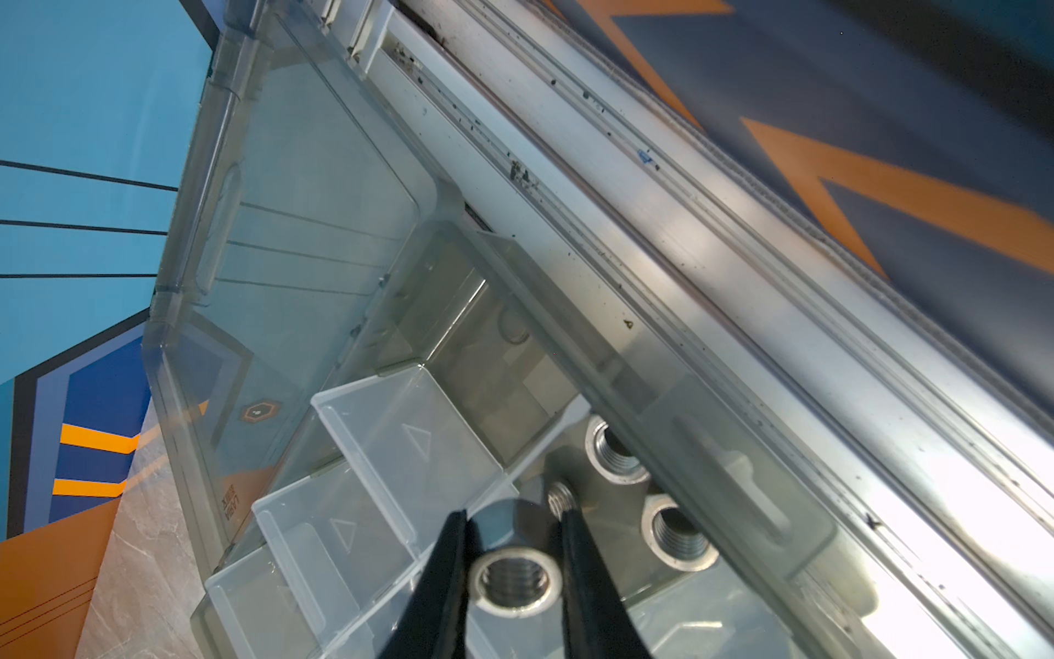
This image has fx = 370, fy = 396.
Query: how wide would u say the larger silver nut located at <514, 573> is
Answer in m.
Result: My estimate is 0.019 m.
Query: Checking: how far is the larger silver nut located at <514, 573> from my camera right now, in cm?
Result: Its depth is about 8.7 cm.
